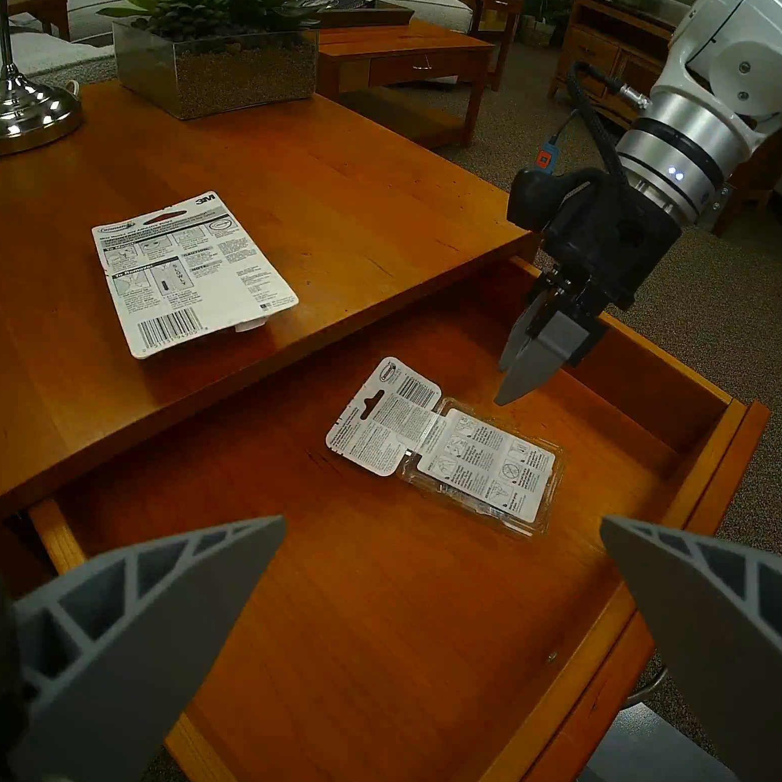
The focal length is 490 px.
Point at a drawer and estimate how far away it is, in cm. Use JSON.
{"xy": [387, 70], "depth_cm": 158.0}
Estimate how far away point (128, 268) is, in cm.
29.9
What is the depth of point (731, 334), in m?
1.583
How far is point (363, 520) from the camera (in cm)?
34.9
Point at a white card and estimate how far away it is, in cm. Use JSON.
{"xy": [387, 419], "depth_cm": 37.9}
